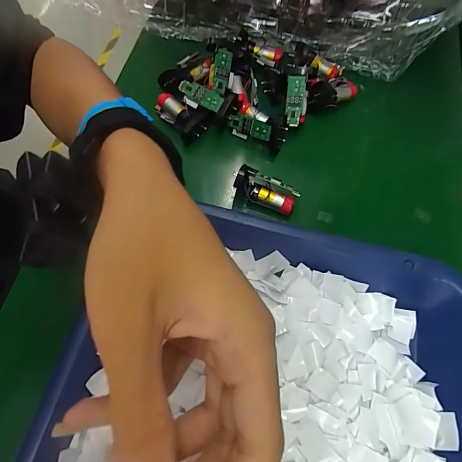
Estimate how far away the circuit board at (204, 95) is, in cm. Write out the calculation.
Edges: (178, 87), (221, 105)
Actual span: about 4.2 cm
Span in the image = sqrt((221 - 178)^2 + (105 - 87)^2) = 47 px
Focal length: about 340 px
Distance = focal length * actual span / span in the image = 340 * 4.2 / 47 = 30.4 cm
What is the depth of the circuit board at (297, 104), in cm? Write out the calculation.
Edges: (298, 74), (293, 127)
Actual span: about 4.8 cm
Span in the image = sqrt((298 - 293)^2 + (127 - 74)^2) = 53 px
Distance = focal length * actual span / span in the image = 340 * 4.8 / 53 = 30.8 cm
